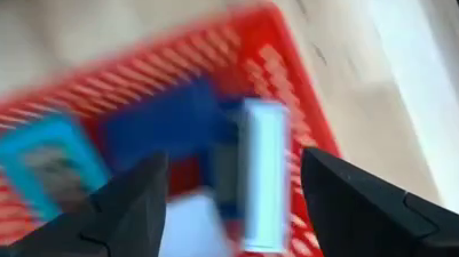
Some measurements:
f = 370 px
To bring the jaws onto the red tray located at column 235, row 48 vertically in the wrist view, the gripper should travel 1.9 centimeters up.
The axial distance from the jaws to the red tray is 7.7 centimeters.
